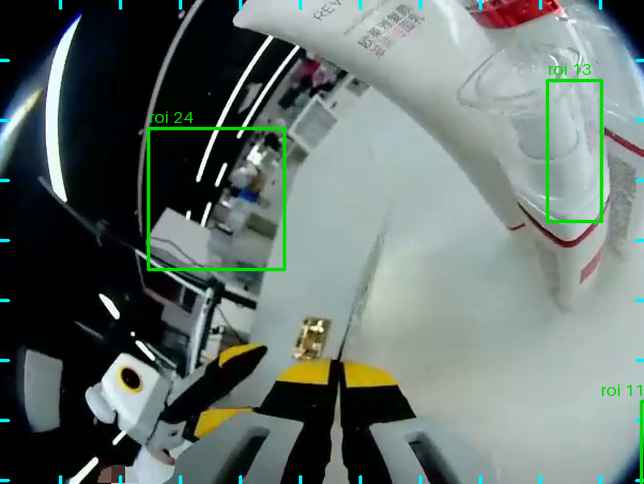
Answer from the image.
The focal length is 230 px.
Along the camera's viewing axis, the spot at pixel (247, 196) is 276.7 cm out.
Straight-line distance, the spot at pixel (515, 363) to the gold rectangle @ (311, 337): 23.5 cm.
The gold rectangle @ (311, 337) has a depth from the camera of 27.1 cm.
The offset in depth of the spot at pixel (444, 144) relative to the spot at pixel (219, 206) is -414.1 cm.
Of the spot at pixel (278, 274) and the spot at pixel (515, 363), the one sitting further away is the spot at pixel (278, 274).
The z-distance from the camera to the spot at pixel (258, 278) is 366.4 cm.
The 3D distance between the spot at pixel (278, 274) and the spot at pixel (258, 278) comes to 333.4 cm.
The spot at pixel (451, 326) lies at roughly 12.7 cm from the camera.
